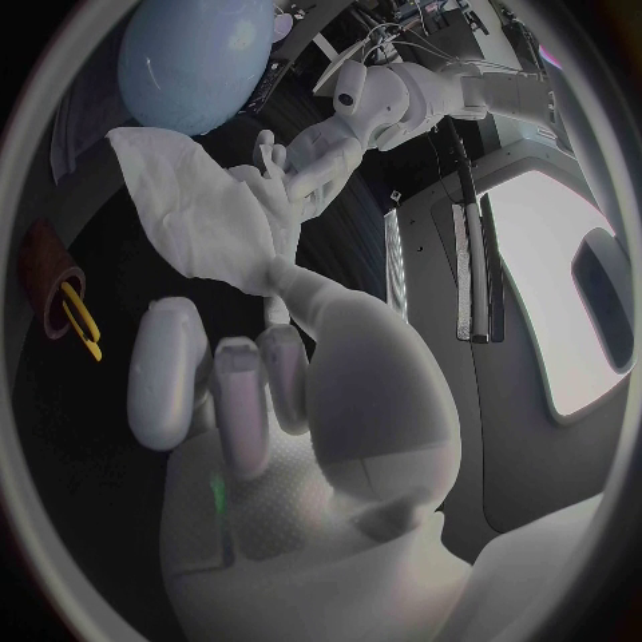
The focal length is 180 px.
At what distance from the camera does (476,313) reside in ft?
1.228

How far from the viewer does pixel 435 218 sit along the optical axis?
1828 mm

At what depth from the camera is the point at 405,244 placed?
2.136 m

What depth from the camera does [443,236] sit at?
65.36 inches

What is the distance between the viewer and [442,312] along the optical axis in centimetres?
143.8

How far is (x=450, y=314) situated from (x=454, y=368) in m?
0.408

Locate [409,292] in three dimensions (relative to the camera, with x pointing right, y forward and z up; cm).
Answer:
(105.4, 184.2, 25.1)

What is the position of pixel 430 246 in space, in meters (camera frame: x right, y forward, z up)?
(1.336, 1.787, 0.690)

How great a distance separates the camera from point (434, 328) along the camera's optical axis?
1.462 m

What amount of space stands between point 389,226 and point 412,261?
853 millimetres

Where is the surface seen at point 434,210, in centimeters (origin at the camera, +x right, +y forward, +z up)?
(155.0, 188.9, 115.4)

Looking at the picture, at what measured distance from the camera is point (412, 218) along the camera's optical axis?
2172mm

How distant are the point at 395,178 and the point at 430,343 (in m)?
2.177

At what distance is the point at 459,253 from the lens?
1.392 ft

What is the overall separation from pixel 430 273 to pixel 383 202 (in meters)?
1.529

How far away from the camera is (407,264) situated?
2006 millimetres
